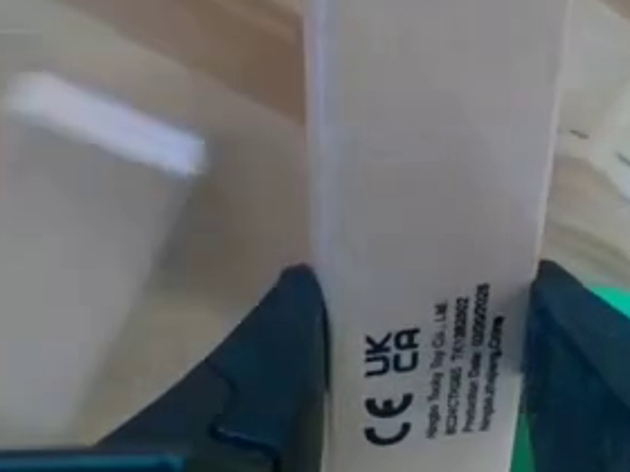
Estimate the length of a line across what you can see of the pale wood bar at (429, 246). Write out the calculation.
Actual size ≈ 3.0 cm
Endpoints: (313, 246), (541, 246)
Apparent size = 541 - 313 = 228 px
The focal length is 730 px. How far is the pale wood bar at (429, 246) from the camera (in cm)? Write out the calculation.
Distance = focal length * actual size / apparent size = 730 * 3.0 / 228 = 9.6 cm
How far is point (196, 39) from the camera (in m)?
0.126
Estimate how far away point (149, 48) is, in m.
0.125
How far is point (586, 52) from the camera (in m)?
0.140
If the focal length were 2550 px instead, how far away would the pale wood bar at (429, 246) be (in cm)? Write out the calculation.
Distance = focal length * actual size / apparent size = 2550 * 3.0 / 228 = 33.6 cm
